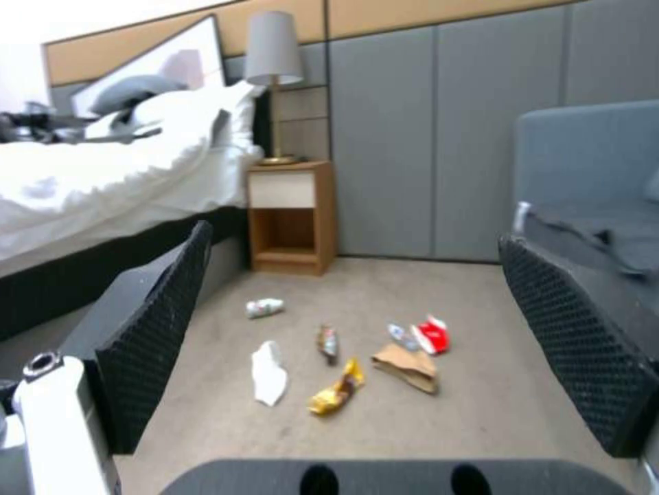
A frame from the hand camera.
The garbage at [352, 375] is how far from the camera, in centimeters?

93.9 centimeters.

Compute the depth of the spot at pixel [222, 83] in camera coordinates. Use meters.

1.861 meters.

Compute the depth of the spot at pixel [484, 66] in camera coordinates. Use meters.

1.587 meters.

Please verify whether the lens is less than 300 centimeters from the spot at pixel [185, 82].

Yes.

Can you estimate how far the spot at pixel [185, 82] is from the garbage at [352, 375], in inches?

65.2 inches.

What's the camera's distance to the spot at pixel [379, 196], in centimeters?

183.3 centimeters.

